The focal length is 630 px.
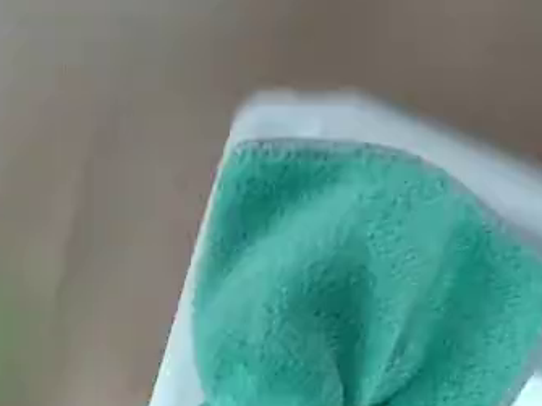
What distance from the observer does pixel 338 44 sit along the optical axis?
0.284m

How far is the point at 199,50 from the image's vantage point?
30.6 cm

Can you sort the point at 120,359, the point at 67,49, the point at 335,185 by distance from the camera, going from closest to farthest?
the point at 335,185
the point at 67,49
the point at 120,359

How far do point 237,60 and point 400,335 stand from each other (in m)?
0.177

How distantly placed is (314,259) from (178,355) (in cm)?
22.5

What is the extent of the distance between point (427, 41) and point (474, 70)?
0.024 metres

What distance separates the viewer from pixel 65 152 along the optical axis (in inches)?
13.80

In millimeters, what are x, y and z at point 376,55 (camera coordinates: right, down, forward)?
(47, -64, 279)

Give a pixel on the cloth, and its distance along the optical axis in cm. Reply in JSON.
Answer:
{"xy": [363, 303], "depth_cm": 16.7}

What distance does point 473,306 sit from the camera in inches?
6.96

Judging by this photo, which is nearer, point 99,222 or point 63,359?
point 99,222

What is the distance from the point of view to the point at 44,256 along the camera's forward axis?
37.9cm

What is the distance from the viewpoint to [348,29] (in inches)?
11.02

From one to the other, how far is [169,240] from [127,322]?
6.6cm

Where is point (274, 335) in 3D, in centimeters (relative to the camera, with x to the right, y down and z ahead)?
(0.1, 3.3, 15.6)

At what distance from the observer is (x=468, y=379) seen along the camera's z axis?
172 mm

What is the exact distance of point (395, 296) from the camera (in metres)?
0.169
